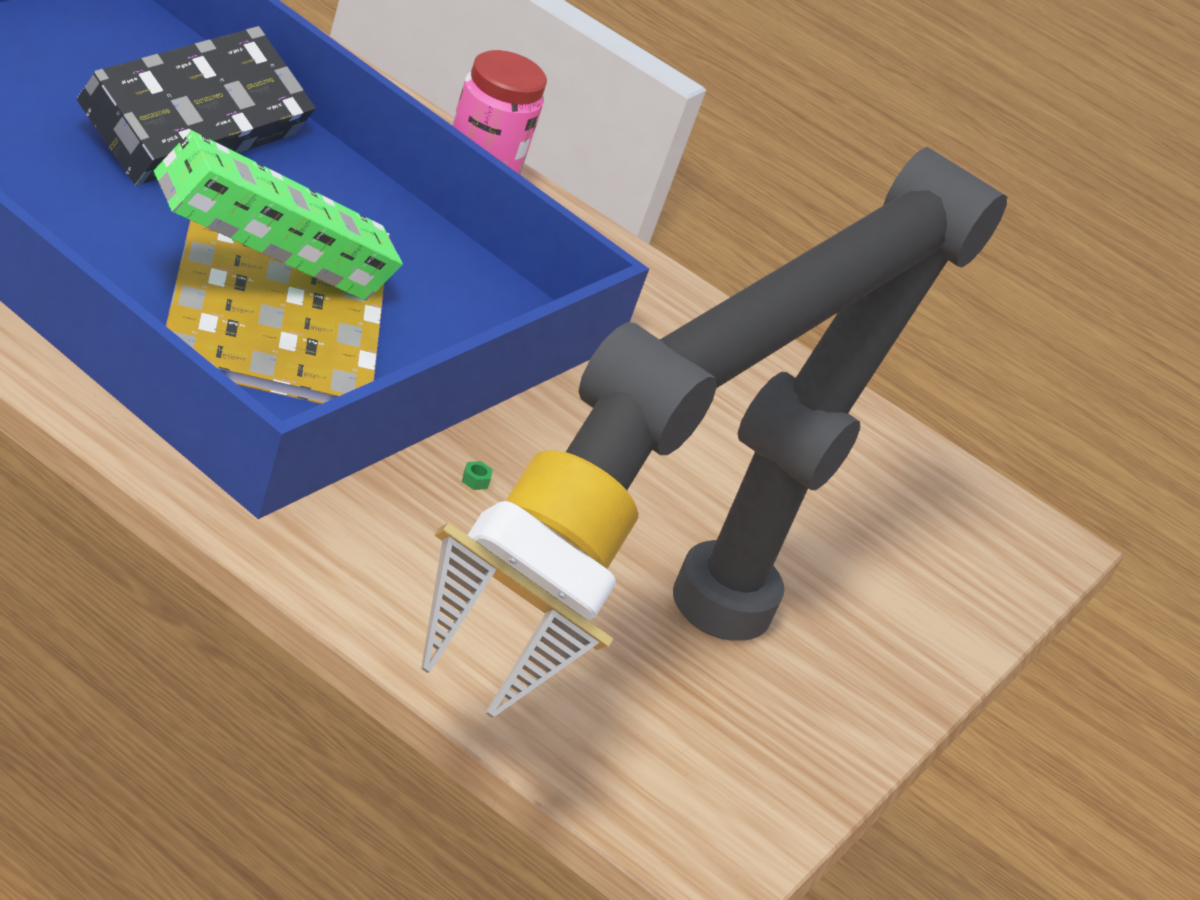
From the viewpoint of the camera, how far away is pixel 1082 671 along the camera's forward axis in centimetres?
309.0

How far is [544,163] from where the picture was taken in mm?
3517

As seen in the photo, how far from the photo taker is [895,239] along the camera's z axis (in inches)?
58.58

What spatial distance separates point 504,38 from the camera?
347.3 centimetres

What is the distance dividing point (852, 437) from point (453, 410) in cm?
31.3

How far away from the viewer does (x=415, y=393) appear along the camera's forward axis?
1.657 metres

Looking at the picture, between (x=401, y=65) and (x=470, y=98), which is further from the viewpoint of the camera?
(x=401, y=65)

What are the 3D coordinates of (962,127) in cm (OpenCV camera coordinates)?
(64.0, -57.0, 420.5)

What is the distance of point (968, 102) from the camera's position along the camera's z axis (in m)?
4.290

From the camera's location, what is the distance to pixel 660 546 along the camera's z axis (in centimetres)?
169.6

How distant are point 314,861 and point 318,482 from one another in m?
0.930

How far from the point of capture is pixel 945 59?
440.2 cm

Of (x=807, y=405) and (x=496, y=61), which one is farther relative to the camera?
(x=496, y=61)

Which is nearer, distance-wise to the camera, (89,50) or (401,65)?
(89,50)

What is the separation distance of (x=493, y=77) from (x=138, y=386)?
44.0 centimetres

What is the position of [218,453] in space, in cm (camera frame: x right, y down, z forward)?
(-25.5, 0.2, 159.4)

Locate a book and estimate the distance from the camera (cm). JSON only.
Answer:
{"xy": [272, 321], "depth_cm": 174.3}

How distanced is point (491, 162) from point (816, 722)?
553 millimetres
